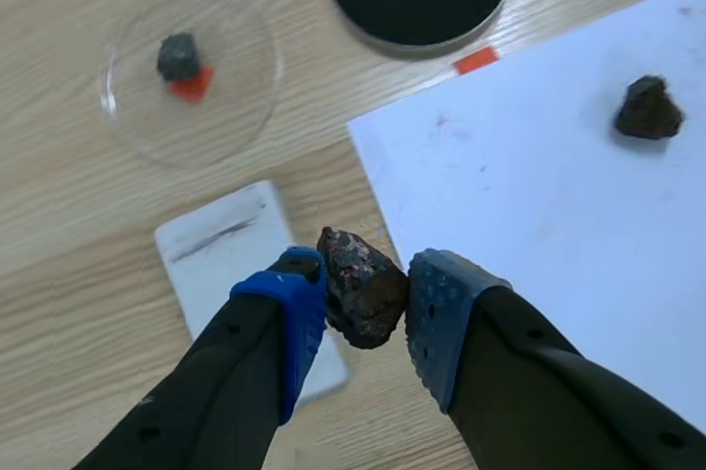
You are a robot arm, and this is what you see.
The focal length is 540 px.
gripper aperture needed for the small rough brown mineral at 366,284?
20 mm

